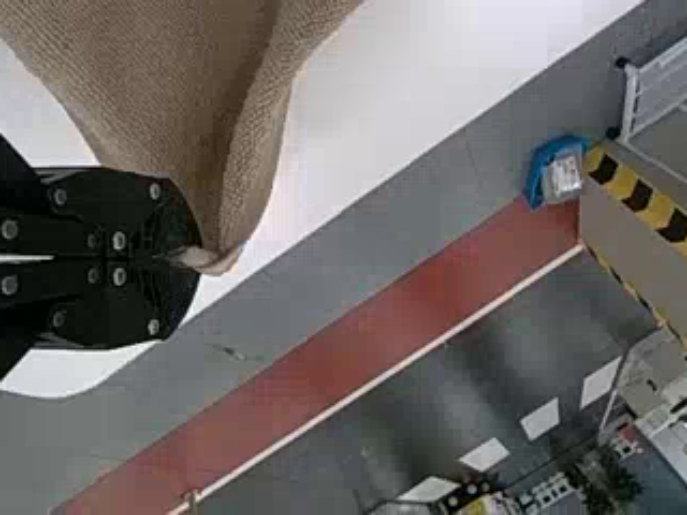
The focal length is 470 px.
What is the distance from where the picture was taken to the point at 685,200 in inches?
69.53

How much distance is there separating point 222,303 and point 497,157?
1.184m

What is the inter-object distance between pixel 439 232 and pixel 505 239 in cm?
49.2

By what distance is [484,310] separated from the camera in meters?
2.800

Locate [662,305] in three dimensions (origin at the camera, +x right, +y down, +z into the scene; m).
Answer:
(1.553, 0.235, 2.210)

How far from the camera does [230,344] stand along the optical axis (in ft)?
6.338

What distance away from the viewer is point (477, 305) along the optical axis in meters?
2.725

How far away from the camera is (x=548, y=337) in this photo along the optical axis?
380.2 centimetres

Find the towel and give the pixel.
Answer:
[174,97]

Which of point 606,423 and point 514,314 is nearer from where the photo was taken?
point 514,314

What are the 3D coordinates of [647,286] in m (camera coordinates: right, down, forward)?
(1.487, 0.142, 2.224)

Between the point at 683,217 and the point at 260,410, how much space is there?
7.015ft

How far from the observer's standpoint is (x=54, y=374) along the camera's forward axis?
426 millimetres

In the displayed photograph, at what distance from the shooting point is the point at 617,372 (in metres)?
6.284

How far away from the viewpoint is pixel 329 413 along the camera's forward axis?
9.599 ft

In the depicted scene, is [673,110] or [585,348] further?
[585,348]

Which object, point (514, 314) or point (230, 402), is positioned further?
point (514, 314)

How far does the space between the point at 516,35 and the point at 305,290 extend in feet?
5.188
